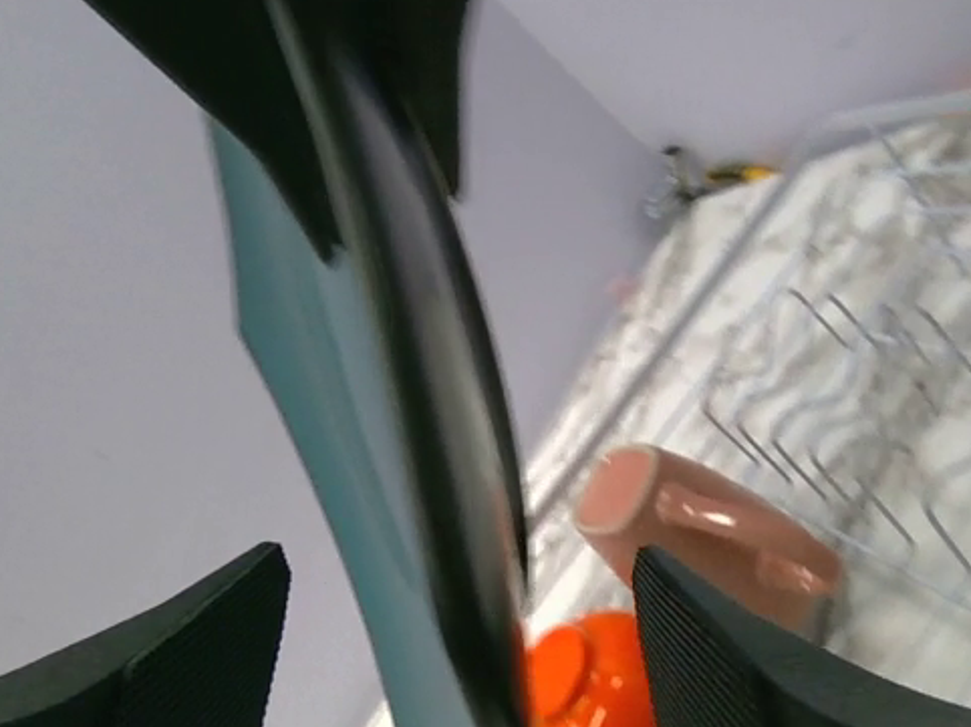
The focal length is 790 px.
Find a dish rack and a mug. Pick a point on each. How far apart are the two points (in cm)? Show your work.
Dish rack: pixel (911, 371), depth ≈ 44.7 cm
Mug: pixel (645, 498), depth ≈ 35.0 cm
Difference across the image ≈ 18.4 cm
Depth difference = 44.7 - 35.0 = 9.7 cm
Distance = sqrt(difference across the image^2 + depth difference^2) = sqrt(18.4^2 + 9.7^2) = 20.8 cm
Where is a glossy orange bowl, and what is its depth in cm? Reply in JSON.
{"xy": [589, 683], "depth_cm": 39.0}
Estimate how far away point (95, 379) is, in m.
0.63
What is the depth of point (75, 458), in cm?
62.9
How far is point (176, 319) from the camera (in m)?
0.65
